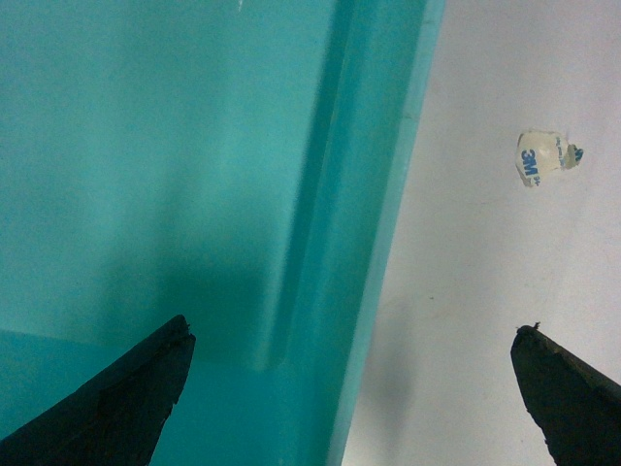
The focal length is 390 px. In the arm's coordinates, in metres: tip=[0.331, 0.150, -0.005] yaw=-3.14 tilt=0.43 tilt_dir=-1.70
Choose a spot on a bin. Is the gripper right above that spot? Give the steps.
Bin: pixel (174, 145)
Spot straight below the gripper: (352, 330)
Offset right in the picture: about -0.071 m
Offset up in the picture: about 0.058 m
Picture right, in the arm's axes = (cos(yaw), sin(yaw)) = (cos(-3.14), sin(-3.14)) = (-1.000, -0.002)
Picture up, in the arm's axes = (-sin(yaw), cos(yaw)) = (0.002, -1.000)
Move = offset right * picture right + offset up * picture up = -0.071 * (-1.000, -0.002) + 0.058 * (0.002, -1.000) = (0.071, -0.058) m
New position = tip + move = (0.331, 0.150) + (0.071, -0.058) = (0.402, 0.092) m
Distance to move = sqrt(0.071^2 + (-0.058)^2) = 0.092 m
Lined up (within 0.02 m)? 0.092 >= 0.02, so no
